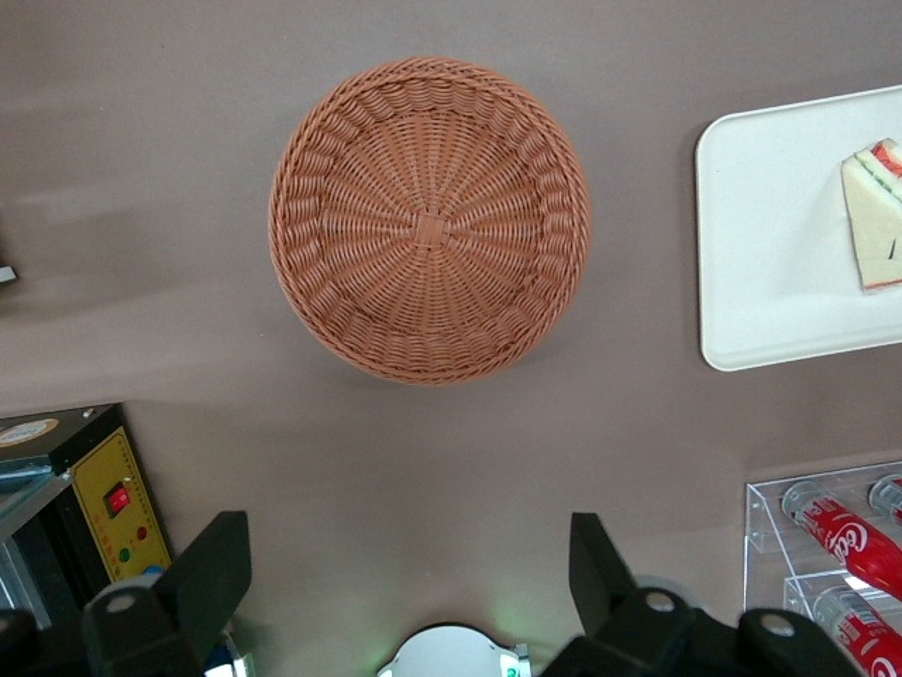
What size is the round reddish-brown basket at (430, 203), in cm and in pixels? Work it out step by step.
Real size ≈ 29.1 cm
Opposite edges: (429, 58), (429, 384)
Size in pixels = 384 − 58 = 326 px
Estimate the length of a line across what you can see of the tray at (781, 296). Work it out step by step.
Real size ≈ 26.5 cm
Opposite edges: (798, 103), (804, 357)
Size in pixels = √((804 − 798)² + (357 − 103)²) = 254 px
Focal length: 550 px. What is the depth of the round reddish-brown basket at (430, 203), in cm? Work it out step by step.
Distance from the camera = focal length × real size / size in pixels = 550 × 29.1 / 326 = 49.1 cm
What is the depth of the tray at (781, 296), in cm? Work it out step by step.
Distance from the camera = focal length × real size / size in pixels = 550 × 26.5 / 254 = 57.4 cm
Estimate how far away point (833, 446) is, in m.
0.65
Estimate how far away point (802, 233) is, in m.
0.56
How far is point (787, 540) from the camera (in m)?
0.68
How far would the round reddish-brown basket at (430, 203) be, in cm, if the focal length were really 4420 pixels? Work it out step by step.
Distance from the camera = focal length × real size / size in pixels = 4420 × 29.1 / 326 = 394.5 cm
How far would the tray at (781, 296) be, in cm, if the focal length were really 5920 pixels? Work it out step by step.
Distance from the camera = focal length × real size / size in pixels = 5920 × 26.5 / 254 = 617.6 cm
